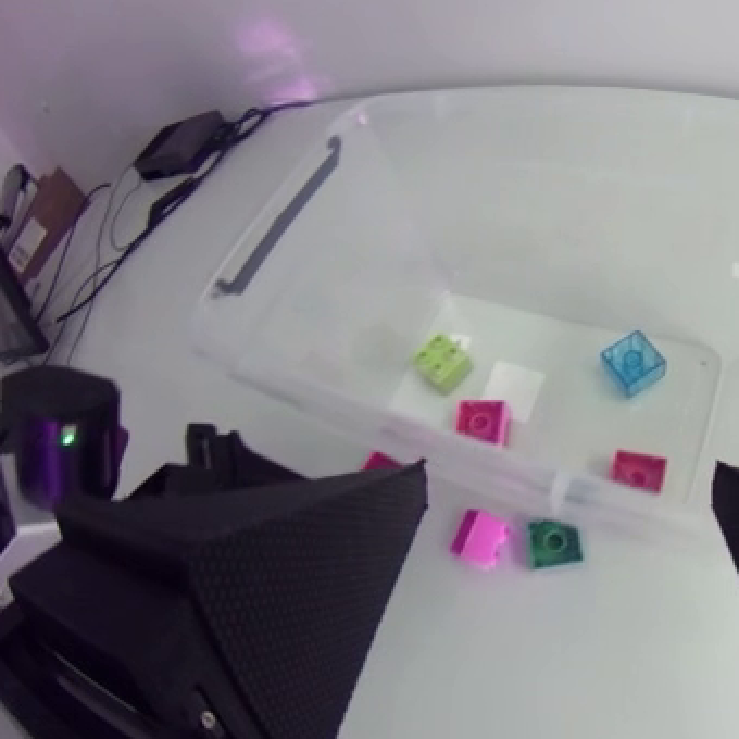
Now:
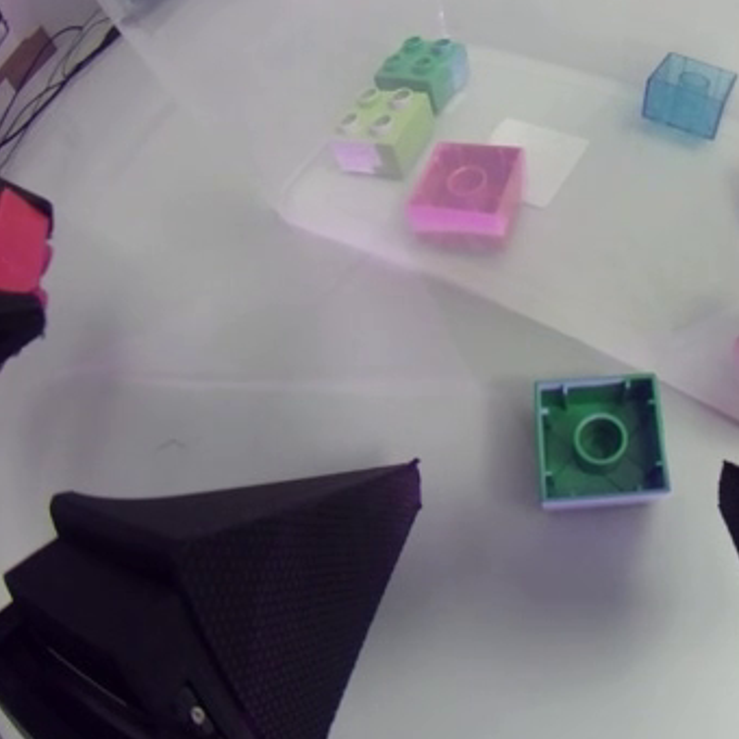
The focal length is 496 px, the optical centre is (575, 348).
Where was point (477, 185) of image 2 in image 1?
[485, 425]
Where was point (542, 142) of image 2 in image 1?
[519, 377]
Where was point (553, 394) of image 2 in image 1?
[534, 527]
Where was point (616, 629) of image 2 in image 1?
[576, 625]
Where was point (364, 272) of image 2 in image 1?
[438, 467]
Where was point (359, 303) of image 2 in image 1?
[439, 484]
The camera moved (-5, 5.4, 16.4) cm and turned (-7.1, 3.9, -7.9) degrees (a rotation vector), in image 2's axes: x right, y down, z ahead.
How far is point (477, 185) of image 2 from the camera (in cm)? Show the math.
Match in image 1: (485, 425)
Lens distortion: too large to triangulate
Depth by eye ≈ 15.1 cm
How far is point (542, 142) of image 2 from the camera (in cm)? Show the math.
Match in image 1: (519, 377)
Lens distortion: too large to triangulate
Depth by eye ≈ 18.8 cm
